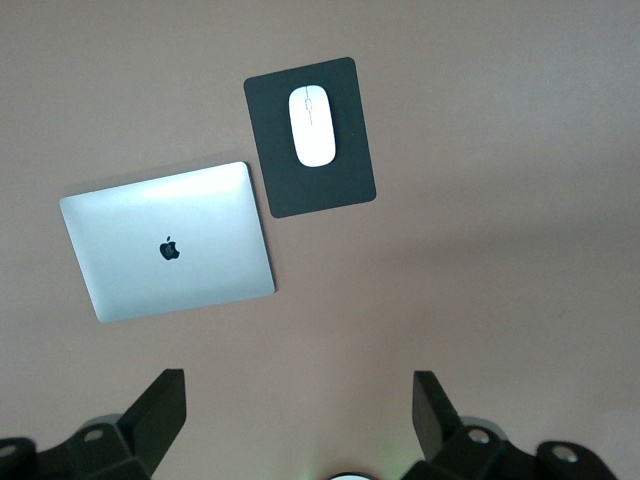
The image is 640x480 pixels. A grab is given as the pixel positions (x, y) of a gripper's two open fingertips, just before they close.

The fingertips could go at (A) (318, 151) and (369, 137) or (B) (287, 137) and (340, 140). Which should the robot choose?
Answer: B

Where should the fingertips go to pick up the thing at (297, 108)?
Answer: [[286, 131], [339, 123]]

